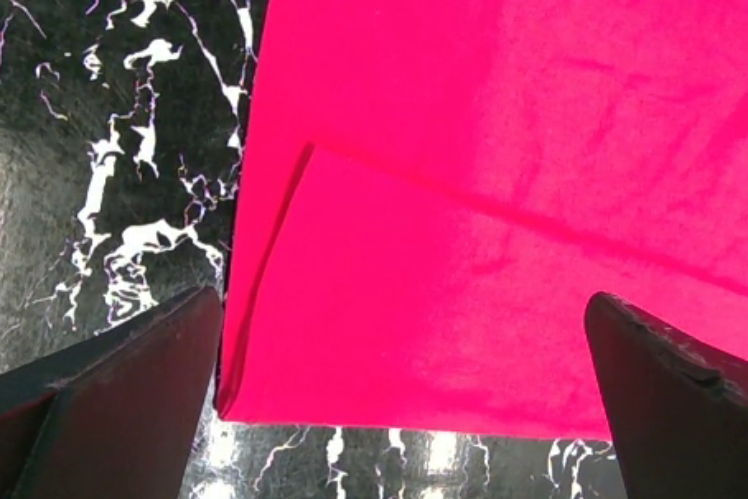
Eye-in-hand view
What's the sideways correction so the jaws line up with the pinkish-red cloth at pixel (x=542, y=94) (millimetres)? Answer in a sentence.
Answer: The horizontal offset in the image from the tool tip to the pinkish-red cloth at pixel (x=542, y=94) is 72 millimetres right.
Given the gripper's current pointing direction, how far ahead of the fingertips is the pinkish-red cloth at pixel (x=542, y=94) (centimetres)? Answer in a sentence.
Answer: In the pointing direction, the distance still to close between the jaws and the pinkish-red cloth at pixel (x=542, y=94) is 19.7 centimetres.
